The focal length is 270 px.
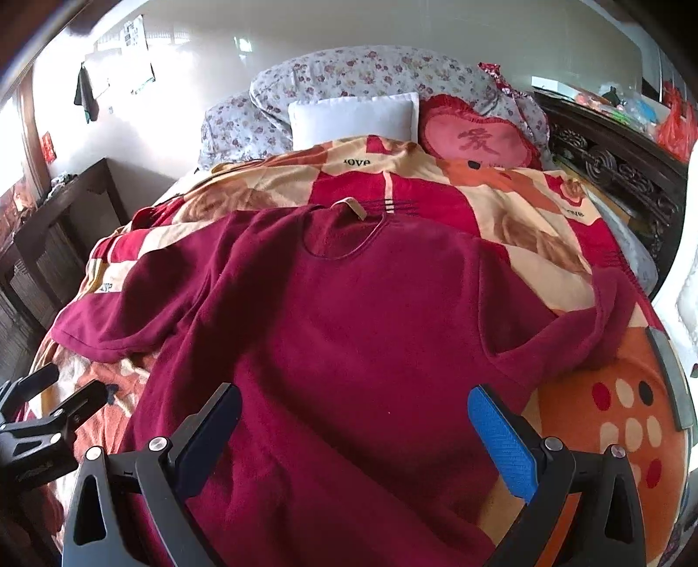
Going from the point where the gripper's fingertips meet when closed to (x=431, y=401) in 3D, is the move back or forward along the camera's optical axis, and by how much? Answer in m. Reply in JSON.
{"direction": "forward", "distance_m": 0.052}

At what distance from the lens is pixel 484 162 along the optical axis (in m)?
0.61

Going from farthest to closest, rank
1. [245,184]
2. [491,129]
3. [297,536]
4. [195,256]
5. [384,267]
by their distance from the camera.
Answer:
[491,129] > [245,184] > [195,256] > [384,267] > [297,536]

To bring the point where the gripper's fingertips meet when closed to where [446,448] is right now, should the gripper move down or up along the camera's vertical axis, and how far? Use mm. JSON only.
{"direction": "down", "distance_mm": 58}

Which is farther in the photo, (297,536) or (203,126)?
(203,126)

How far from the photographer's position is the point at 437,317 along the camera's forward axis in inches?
8.59

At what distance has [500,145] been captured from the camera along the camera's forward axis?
0.60 metres

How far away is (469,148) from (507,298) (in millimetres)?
638

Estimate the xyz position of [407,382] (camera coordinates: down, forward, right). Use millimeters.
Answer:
(54, 193, 43)

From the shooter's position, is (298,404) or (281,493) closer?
(281,493)

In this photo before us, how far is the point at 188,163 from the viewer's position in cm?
109.8

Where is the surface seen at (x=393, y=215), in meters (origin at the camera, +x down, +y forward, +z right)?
(-0.110, 0.297, 0.049)

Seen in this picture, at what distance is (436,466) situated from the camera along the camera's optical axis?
0.15m

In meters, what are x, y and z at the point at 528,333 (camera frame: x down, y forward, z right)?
(0.022, 0.216, 0.170)

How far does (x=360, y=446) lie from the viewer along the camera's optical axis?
0.552 feet

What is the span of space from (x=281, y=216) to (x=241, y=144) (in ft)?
2.37

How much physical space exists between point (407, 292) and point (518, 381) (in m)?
0.12

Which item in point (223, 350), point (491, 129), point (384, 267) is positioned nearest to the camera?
point (223, 350)

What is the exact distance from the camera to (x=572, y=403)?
17.8 cm

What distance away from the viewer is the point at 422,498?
0.14m

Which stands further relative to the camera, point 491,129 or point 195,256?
point 491,129

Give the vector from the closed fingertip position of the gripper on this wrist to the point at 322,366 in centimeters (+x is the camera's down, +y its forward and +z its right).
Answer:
(0.9, 8.3, -2.4)

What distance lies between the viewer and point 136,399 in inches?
8.20

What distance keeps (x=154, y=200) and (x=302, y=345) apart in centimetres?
171.4

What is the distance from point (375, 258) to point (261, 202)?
26.5 cm

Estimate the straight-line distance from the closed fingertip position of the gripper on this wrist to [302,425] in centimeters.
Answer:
6.8

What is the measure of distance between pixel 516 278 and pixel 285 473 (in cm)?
27.9
